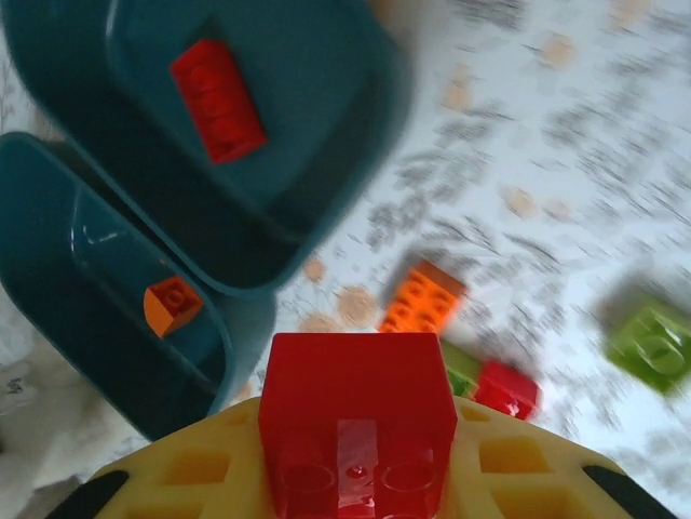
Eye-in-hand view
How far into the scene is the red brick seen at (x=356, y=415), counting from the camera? approx. 59 millimetres
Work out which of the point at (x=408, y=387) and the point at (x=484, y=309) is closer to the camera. the point at (x=408, y=387)
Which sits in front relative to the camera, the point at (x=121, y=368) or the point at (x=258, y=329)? the point at (x=258, y=329)
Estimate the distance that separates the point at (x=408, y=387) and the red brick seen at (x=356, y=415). approx. 10 millimetres
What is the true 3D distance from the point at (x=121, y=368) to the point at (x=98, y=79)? approx. 223 millimetres
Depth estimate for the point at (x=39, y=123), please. approx. 373 millimetres
